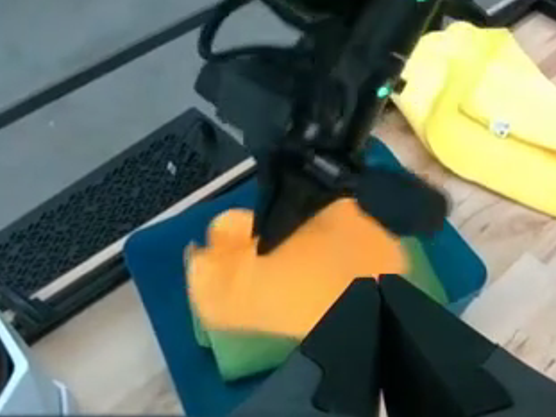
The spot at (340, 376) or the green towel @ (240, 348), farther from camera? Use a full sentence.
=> Comparing the green towel @ (240, 348) and the spot at (340, 376), the more distant object is the green towel @ (240, 348).
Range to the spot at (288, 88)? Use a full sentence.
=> The spot at (288, 88) lies at roughly 30.4 centimeters from the camera.
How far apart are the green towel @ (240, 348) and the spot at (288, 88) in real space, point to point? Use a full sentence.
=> Taking depth into account, the green towel @ (240, 348) and the spot at (288, 88) are 23.6 centimeters apart.
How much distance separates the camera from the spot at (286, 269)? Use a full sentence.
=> In camera coordinates, the spot at (286, 269) has a depth of 39.3 centimeters.
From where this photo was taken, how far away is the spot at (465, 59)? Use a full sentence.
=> From the viewpoint of this photo, the spot at (465, 59) is 66.1 centimeters away.
